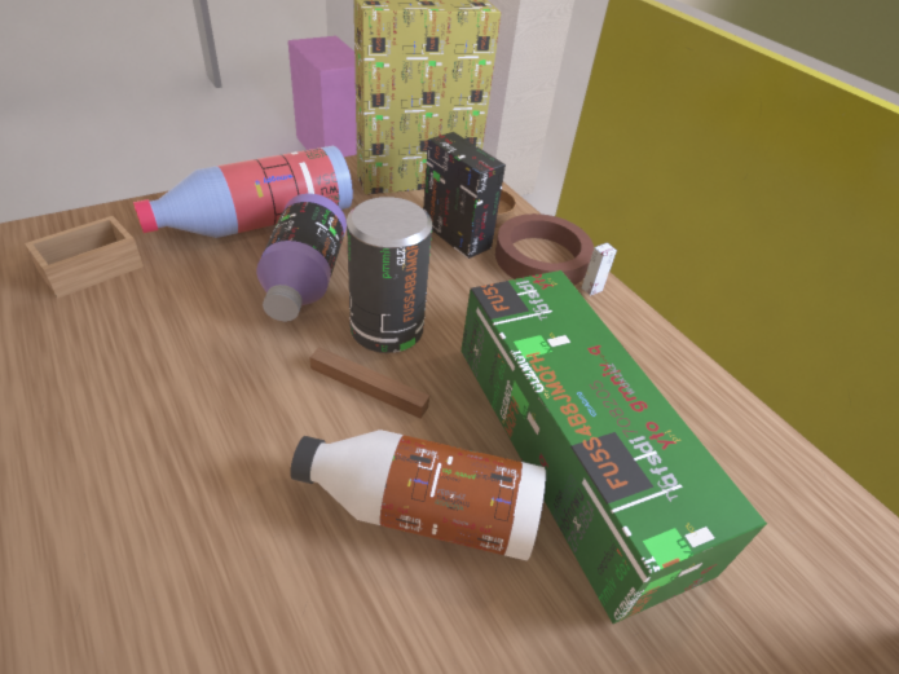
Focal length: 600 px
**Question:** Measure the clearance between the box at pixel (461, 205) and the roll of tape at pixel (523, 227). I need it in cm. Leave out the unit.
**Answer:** 0.4

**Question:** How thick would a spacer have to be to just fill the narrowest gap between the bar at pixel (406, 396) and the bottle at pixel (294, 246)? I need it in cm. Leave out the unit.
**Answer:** 3.5

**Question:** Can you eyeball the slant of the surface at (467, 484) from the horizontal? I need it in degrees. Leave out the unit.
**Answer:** 17

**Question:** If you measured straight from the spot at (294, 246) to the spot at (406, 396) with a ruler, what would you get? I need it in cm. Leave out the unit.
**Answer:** 16.7

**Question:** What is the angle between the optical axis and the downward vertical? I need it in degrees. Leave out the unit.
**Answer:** 45

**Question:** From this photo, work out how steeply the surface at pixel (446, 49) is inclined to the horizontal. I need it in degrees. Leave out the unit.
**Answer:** 90

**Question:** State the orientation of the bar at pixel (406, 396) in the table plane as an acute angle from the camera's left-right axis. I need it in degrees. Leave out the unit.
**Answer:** 26

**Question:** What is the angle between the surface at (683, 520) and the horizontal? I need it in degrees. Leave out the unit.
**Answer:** 0

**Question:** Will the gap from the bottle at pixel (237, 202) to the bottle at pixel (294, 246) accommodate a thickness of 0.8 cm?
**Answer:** Yes.

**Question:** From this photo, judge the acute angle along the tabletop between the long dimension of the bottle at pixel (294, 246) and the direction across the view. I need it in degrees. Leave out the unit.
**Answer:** 87

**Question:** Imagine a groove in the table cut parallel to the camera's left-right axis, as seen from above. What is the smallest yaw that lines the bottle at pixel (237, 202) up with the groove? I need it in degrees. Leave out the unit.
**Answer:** 31

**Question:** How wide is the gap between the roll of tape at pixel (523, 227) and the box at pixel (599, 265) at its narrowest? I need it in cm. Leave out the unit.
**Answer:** 0.8

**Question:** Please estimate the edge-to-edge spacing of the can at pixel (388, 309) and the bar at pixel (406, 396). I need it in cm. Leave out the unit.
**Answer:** 2.7

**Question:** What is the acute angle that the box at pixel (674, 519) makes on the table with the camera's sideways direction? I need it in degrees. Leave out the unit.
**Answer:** 68

